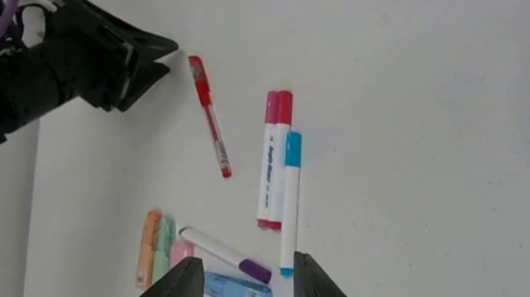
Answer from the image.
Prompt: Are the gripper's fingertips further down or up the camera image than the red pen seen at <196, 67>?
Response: Down.

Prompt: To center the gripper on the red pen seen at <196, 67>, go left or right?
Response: left

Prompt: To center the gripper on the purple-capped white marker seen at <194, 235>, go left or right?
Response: left

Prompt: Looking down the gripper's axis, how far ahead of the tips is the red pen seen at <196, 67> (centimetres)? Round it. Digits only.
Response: 37

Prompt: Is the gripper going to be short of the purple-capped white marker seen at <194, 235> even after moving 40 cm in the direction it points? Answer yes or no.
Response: No.

